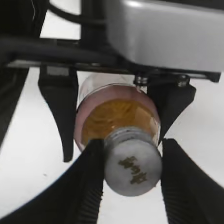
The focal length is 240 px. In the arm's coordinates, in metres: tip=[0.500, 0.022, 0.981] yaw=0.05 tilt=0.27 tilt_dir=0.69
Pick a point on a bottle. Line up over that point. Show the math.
Bottle: pixel (111, 119)
Where the gripper would land: (133, 158)
Error right in the picture ~ -0.006 m
Error up in the picture ~ 0.011 m
Picture right, in the arm's axes = (cos(yaw), sin(yaw)) = (cos(0.05), sin(0.05)) = (0.999, 0.050)
Picture up, in the arm's axes = (-sin(yaw), cos(yaw)) = (-0.050, 0.999)
Move = error right * picture right + error up * picture up = -0.006 * (0.999, 0.050) + 0.011 * (-0.050, 0.999) = (-0.007, 0.011) m
New position = tip + move = (0.500, 0.022) + (-0.007, 0.011) = (0.493, 0.033) m
Distance to move = sqrt((-0.007)**2 + 0.011**2) = 0.013 m
Lined up before moving (within 0.02 m)? 0.013 < 0.02, so yes
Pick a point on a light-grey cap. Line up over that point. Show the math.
Light-grey cap: pixel (132, 167)
Where the gripper would land: (133, 158)
Error right in the picture ~ -0.004 m
Error up in the picture ~ 0.002 m
Picture right, in the arm's axes = (cos(yaw), sin(yaw)) = (cos(0.05), sin(0.05)) = (0.999, 0.050)
Picture up, in the arm's axes = (-sin(yaw), cos(yaw)) = (-0.050, 0.999)
Move = error right * picture right + error up * picture up = -0.004 * (0.999, 0.050) + 0.002 * (-0.050, 0.999) = (-0.004, 0.002) m
New position = tip + move = (0.500, 0.022) + (-0.004, 0.002) = (0.496, 0.024) m
Distance to move = sqrt((-0.004)**2 + 0.002**2) = 0.004 m
Lined up before moving (within 0.02 m)? 0.004 < 0.02, so yes
